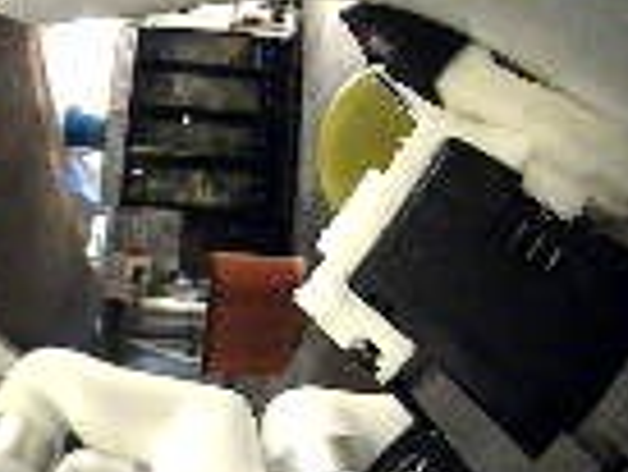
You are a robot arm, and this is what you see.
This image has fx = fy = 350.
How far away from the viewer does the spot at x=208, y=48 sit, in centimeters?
Depth: 322.2 centimeters.

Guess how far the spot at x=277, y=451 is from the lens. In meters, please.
Approximately 0.306 meters.

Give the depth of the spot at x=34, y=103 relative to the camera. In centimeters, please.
193.8 centimeters from the camera.

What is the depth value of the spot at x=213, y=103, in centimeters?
Its depth is about 330.5 centimeters.

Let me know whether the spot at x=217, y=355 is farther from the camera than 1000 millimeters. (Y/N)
Y

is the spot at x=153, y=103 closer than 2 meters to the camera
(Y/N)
N

